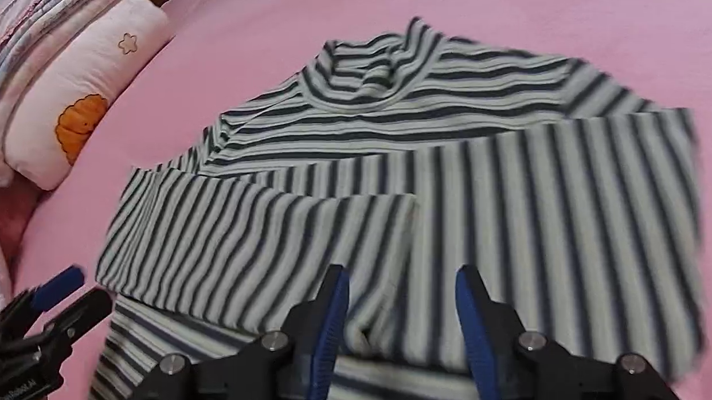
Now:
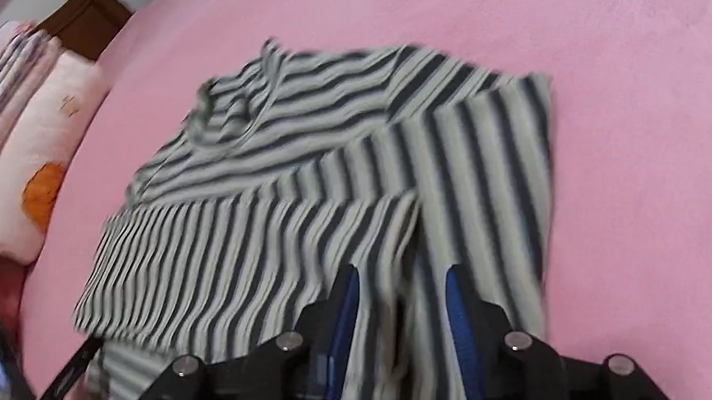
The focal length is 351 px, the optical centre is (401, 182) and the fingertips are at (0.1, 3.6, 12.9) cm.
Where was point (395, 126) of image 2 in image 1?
[576, 121]
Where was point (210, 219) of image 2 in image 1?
[348, 174]
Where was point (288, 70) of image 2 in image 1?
[448, 49]
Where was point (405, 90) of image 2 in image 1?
[581, 94]
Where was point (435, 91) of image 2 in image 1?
[606, 101]
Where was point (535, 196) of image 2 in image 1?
[694, 202]
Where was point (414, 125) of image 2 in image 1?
[595, 124]
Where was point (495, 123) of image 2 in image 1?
[659, 138]
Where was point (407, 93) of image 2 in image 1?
[582, 97]
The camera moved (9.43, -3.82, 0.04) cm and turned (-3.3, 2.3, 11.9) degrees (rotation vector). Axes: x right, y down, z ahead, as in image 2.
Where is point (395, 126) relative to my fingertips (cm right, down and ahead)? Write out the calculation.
Match in image 1: (576, 121)
Lens distortion: too large to triangulate
Estimated depth ≈ 20.2 cm
Right of the camera = (x - centre x) * depth / focal length = (395 - 401) * 20.2 / 351 = -0.3 cm
Down from the camera = (y - centre y) * depth / focal length = (126 - 182) * 20.2 / 351 = -3.2 cm
From the fingertips = (right, down, depth) - fingertips = (-0.3, -3.2, 20.2) - (0.1, 3.6, 12.9) = (-0.4, -6.8, 7.3) cm
Between the fingers? no
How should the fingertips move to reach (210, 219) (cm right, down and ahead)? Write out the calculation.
Match in image 1: (348, 174)
Lens distortion: too large to triangulate
Estimated depth ≈ 24.2 cm
Right of the camera ≈ -14.8 cm
Down from the camera ≈ 2.9 cm
From the fingertips = (right, down, depth) - fingertips = (-14.8, 2.9, 24.2) - (0.1, 3.6, 12.9) = (-14.9, -0.7, 11.3) cm
Between the fingers? no
